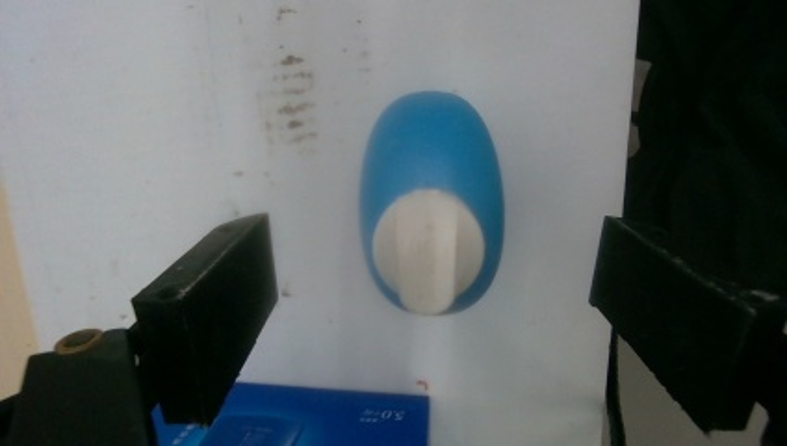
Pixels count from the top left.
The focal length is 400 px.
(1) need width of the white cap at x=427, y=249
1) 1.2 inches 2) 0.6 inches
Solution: 1) 1.2 inches
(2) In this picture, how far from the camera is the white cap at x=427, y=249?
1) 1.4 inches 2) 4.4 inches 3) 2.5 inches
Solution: 2) 4.4 inches
